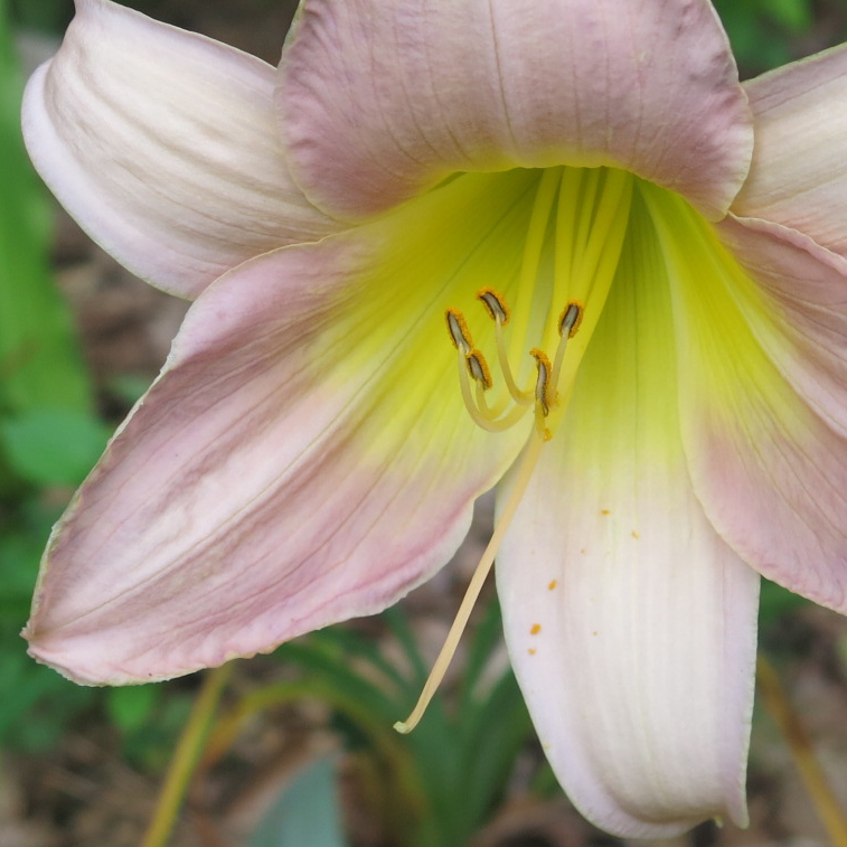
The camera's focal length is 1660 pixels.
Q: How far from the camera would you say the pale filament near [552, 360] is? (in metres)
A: 0.195 m
